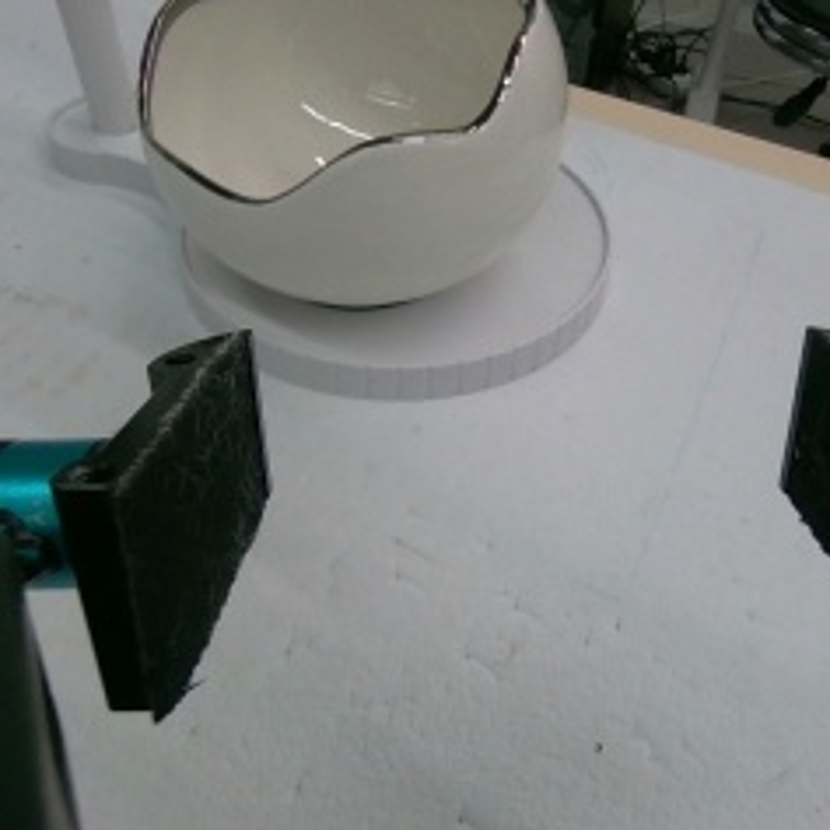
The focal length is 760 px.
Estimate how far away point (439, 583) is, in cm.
21.0
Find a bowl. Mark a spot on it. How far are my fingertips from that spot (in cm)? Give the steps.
Where the fingertips would meet: pixel (525, 463), depth ≈ 11.2 cm
Bowl: pixel (348, 159), depth ≈ 19.0 cm
Ahead = object depth - fingertip depth = 19.0 - 11.2 = 7.8 cm
Right of the fingertips ≈ -3.8 cm
Down from the fingertips ≈ -7.2 cm
Total distance = √(ahead² + right² + down²) = √(7.8² + (-3.8)² + (-7.2)²) = 11.3 cm
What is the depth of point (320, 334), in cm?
25.4
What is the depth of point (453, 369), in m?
0.251
